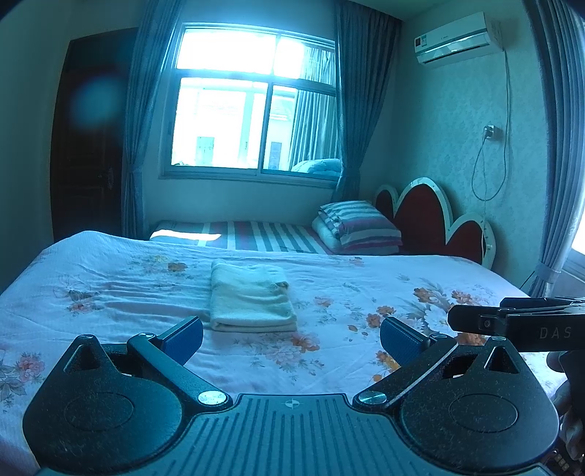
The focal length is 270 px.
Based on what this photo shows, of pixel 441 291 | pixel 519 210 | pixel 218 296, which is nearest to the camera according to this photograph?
pixel 218 296

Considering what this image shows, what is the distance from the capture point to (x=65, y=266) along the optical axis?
1.889 ft

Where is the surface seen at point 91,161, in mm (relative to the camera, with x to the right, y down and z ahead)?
(-1781, -829, 1828)

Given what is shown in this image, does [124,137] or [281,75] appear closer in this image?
[124,137]

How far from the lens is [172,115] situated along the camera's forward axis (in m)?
1.98

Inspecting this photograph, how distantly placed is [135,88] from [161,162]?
71.7 cm

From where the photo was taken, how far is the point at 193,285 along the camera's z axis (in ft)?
2.27

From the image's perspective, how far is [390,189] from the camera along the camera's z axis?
2.36 meters

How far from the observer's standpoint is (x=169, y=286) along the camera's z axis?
25.97 inches

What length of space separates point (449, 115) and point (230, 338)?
2081mm

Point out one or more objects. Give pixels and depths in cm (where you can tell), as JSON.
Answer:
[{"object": "red headboard", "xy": [434, 216], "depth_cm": 179.7}, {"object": "window", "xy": [256, 106]}, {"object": "dark door", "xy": [87, 138], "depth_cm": 174.6}, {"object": "striped bed", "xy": [271, 234], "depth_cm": 217.7}, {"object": "pale cream garment", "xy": [250, 297], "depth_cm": 62.7}, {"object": "floral bedspread", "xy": [109, 286], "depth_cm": 59.1}]

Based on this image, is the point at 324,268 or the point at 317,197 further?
the point at 317,197

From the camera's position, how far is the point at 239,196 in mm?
2352

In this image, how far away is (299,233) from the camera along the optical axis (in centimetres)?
230.6

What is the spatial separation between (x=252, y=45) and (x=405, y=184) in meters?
1.91

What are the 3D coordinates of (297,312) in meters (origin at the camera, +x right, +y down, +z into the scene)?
(0.009, 0.136, 0.639)

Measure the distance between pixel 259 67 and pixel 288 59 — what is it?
29.1 cm

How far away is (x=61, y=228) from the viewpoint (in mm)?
1920
